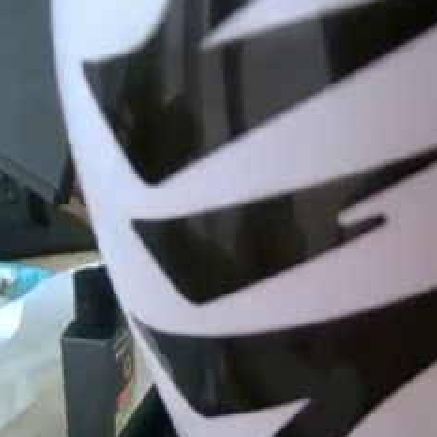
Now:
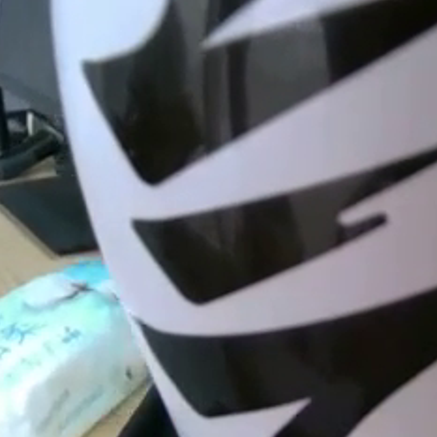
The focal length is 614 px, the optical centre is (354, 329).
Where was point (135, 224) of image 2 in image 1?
on the gripper
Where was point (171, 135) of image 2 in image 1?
on the gripper
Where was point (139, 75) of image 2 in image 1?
on the gripper
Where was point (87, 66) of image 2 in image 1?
on the gripper
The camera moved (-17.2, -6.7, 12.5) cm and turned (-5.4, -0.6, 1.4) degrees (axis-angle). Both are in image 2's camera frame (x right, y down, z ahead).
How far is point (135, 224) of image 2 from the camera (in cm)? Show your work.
In image 1: it moves with the camera, so can't triangulate
Depth by eye: about 5.5 cm
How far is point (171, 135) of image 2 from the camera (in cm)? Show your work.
In image 1: it moves with the camera, so can't triangulate
Depth by eye: about 4.8 cm
